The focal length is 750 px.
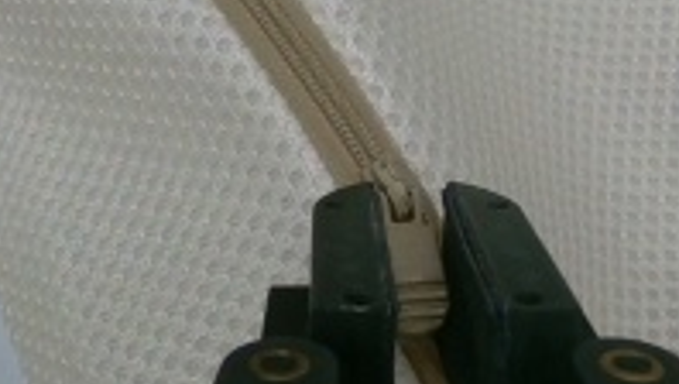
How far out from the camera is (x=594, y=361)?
2.73 inches

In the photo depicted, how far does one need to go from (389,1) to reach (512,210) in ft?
0.171

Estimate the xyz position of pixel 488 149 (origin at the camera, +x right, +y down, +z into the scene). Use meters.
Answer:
(0.028, -0.008, 0.138)

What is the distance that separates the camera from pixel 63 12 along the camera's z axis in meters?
0.135

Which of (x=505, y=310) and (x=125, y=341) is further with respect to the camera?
(x=125, y=341)

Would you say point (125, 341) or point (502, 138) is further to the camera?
point (502, 138)

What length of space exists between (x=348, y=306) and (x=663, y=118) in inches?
4.56

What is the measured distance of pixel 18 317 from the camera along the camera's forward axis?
136mm

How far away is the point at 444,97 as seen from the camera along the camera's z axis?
5.05 inches

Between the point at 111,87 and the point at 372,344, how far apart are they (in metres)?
0.078

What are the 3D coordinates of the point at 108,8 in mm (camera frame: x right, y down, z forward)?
(-39, -31, 127)

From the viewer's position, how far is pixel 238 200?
0.376ft

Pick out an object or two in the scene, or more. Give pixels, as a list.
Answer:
- slider (409, 255)

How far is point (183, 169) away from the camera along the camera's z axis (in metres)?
0.121

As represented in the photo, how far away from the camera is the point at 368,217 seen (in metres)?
0.092

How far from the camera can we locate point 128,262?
124 millimetres

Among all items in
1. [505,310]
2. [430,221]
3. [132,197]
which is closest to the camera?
[505,310]

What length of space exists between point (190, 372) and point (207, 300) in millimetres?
11
